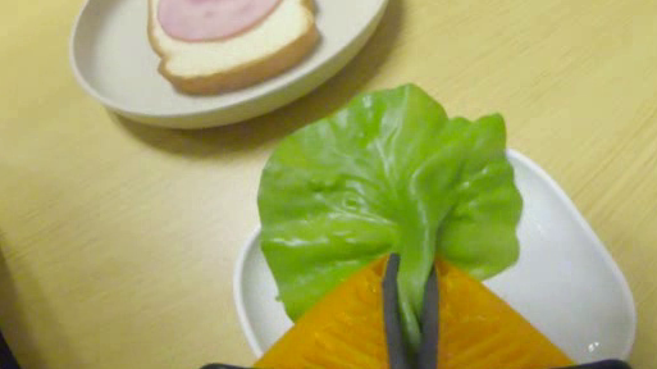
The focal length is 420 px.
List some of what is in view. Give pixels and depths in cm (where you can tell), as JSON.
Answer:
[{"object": "greens", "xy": [389, 191]}, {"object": "round pale wooden table", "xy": [561, 49], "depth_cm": 20.3}, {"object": "white tray", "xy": [582, 267], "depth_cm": 15.0}]

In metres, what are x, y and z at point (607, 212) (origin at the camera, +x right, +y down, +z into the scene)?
(0.126, 0.021, 0.164)

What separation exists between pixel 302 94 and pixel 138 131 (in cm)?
10.2

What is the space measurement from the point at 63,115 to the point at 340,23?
7.73 inches

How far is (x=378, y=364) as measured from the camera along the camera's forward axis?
0.304 feet

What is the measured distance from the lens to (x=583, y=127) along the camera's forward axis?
0.183 metres

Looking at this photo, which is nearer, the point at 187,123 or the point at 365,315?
the point at 365,315

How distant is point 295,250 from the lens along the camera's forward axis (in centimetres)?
16.1

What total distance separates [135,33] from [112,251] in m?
0.156

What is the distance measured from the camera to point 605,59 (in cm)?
19.5

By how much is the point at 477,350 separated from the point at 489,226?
0.076 m

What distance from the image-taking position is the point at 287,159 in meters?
0.175

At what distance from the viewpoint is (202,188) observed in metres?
0.202

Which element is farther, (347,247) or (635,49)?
(635,49)

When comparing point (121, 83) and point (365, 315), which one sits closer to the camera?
point (365, 315)

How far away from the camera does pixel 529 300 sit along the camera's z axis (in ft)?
0.500

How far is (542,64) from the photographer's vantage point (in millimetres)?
201

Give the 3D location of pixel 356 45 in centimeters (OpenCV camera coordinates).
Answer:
(1.2, -7.6, 19.1)
